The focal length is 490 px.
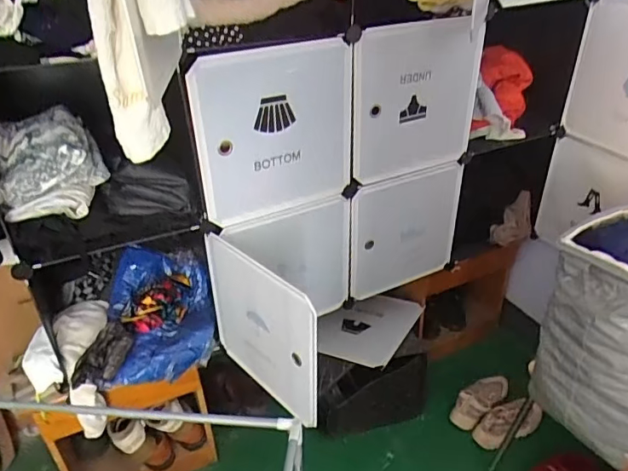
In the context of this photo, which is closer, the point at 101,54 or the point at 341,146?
the point at 101,54

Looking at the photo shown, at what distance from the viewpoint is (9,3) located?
797mm

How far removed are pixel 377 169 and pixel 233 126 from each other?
1.685 feet

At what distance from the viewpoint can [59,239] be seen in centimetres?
96.5

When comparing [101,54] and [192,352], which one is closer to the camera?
[101,54]

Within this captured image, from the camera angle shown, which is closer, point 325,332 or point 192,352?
point 192,352

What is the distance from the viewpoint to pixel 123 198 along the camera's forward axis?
1.069m

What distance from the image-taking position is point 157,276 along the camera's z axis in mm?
1331

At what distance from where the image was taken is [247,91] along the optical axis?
3.313 feet

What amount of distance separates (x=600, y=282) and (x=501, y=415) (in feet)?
2.546

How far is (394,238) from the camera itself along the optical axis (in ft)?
4.627

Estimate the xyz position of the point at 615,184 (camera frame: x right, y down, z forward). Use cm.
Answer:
(85.8, -14.5, 140.8)

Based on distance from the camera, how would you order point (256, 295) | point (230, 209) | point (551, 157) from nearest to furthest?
point (256, 295) < point (230, 209) < point (551, 157)

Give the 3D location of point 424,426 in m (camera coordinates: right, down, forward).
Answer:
(0.371, 0.640, 1.646)

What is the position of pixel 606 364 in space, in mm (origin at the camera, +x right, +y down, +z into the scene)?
(580, 257, 976)

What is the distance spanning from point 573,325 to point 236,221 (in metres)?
0.756

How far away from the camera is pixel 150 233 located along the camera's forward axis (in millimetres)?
1073

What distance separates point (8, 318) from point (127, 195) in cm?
78.0

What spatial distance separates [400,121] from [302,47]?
1.113 ft

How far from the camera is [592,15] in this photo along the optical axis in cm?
124.1

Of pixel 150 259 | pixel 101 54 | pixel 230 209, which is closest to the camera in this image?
pixel 101 54

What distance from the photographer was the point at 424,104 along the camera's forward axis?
1246 mm

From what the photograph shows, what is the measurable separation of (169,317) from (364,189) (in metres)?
0.596
